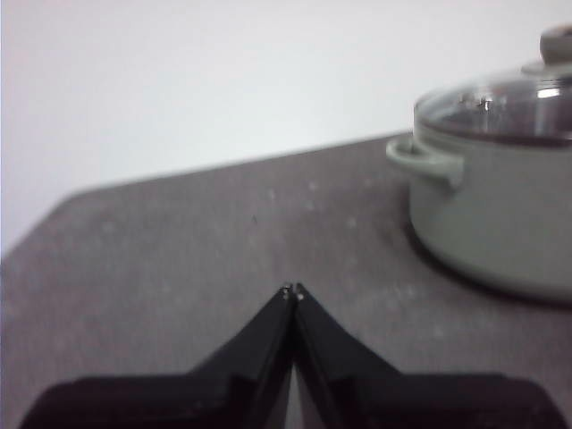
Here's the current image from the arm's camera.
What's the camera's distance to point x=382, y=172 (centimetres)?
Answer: 63 cm
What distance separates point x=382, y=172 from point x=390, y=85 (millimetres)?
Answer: 235 mm
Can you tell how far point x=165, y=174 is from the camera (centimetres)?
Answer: 78 cm
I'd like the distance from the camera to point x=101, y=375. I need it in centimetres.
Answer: 32 cm
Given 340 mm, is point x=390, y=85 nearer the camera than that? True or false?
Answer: false
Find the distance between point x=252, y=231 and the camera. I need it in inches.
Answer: 20 in
